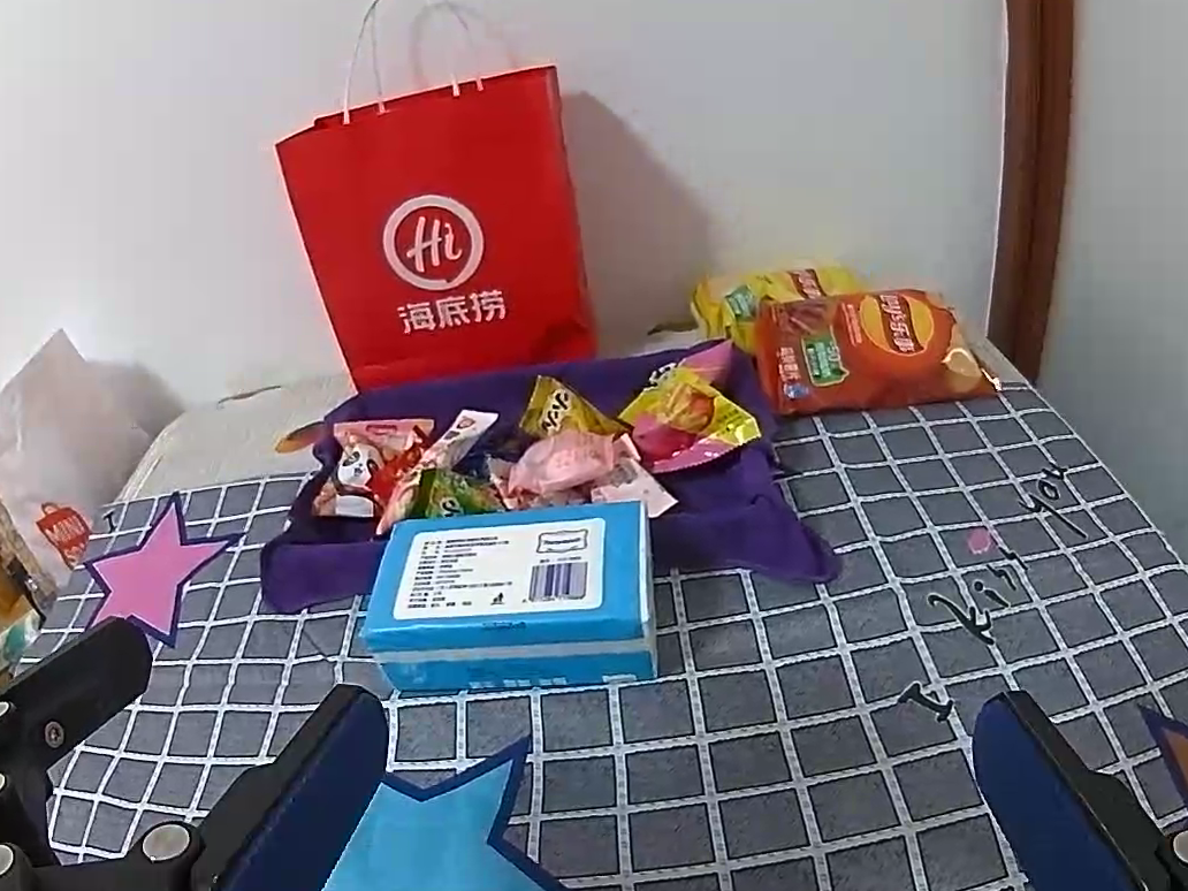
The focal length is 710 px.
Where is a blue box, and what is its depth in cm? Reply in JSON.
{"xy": [524, 600], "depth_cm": 35.4}
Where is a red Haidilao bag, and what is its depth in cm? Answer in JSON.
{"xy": [434, 210], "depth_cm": 50.6}
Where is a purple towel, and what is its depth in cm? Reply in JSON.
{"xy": [735, 516], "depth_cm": 42.7}
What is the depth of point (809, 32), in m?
0.560
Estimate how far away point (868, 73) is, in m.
0.590
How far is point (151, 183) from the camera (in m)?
0.527
